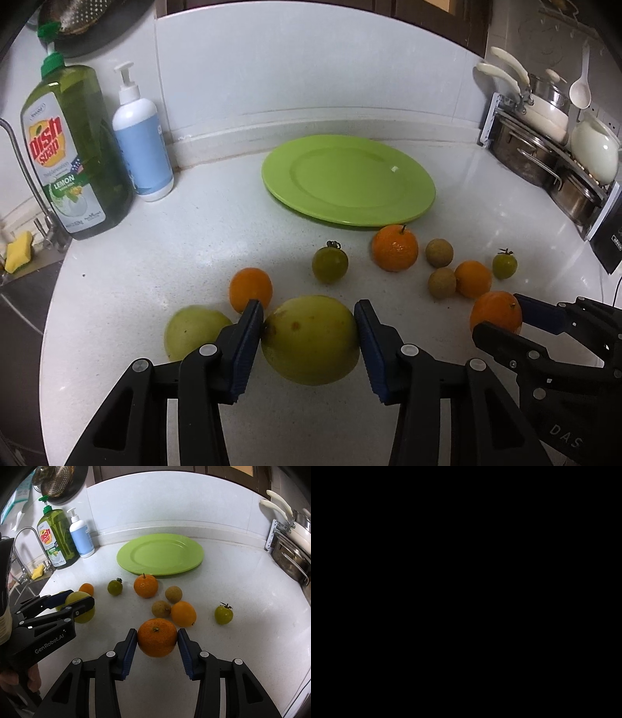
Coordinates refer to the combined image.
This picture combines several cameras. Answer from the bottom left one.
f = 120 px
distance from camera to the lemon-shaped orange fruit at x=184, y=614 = 15.4 centimetres
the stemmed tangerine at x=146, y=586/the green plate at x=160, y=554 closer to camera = the stemmed tangerine
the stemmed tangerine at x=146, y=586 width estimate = 4.1 centimetres
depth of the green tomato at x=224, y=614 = 15.1 centimetres
